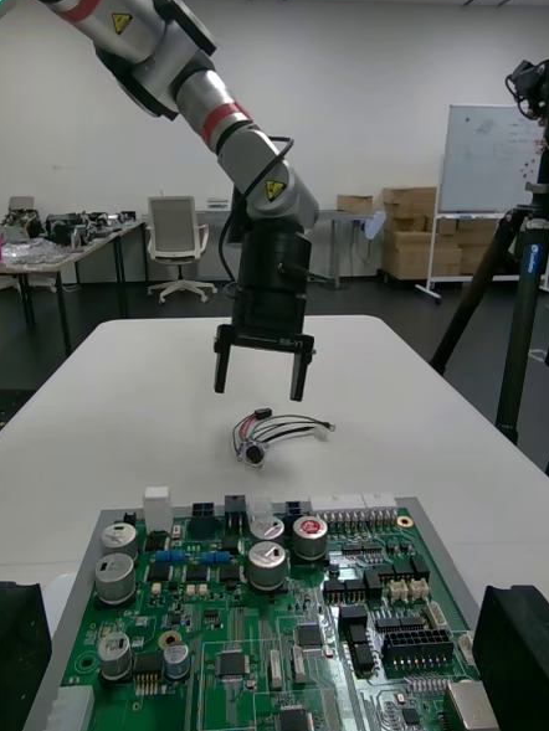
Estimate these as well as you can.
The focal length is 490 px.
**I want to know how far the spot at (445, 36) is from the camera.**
446.0 centimetres.

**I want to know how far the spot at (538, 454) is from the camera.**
208.8 centimetres.

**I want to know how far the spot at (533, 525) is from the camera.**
50.2 centimetres.

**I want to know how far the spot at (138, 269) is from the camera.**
485.3 centimetres.

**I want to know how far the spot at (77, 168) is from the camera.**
445.6 centimetres.

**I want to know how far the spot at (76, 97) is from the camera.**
429.3 centimetres.

